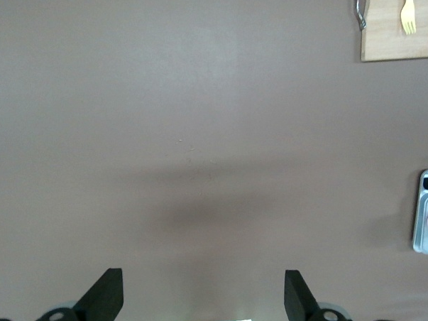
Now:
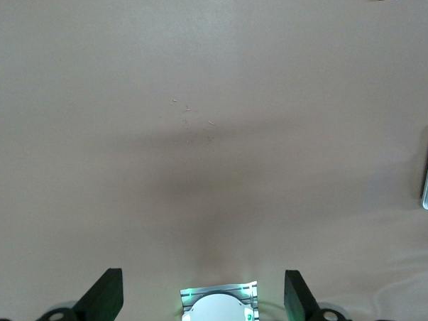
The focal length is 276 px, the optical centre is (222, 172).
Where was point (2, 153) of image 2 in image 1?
[17, 182]
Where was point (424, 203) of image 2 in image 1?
[415, 245]
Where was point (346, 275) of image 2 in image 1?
hidden
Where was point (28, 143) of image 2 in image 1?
[43, 173]
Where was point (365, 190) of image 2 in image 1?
[357, 231]
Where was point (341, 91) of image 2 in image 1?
[332, 138]
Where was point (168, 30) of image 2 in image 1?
[178, 80]
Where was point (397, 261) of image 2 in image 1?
[392, 304]
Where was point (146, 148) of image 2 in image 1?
[151, 183]
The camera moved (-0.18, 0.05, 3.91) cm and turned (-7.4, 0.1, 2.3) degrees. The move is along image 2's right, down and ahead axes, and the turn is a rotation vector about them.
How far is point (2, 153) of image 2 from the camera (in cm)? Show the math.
Same point in image 1: (17, 182)
Lens distortion: small
Corrected for the turn = (17, 182) rotated by (7.4, -0.1, -2.3) degrees = (16, 155)
Disparity in x = 16 - 2 = 14 px
Pixels from centre = 16 - 222 = -206 px
Depth = (focal length × move right - pixels from centre × move ahead) / disparity = (276 × (-0.18) - (-206) × 3.91) / 14 = (-49.68 - (-805.46)) / 14 = 755.78 / 14 = 54.0 cm
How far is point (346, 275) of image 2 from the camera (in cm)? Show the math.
Same point in image 1: hidden, so can't triangulate
Depth ≈ 71.2 cm
